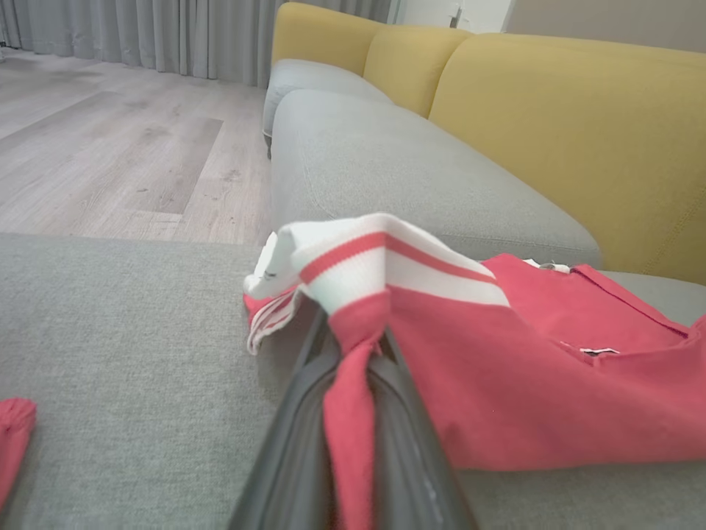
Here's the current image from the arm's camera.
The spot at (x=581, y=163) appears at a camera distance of 30.6 inches.
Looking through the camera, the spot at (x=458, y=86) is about 51.9 inches away.
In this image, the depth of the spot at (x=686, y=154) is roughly 23.1 inches.
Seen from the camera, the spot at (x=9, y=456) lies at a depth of 4.9 inches.
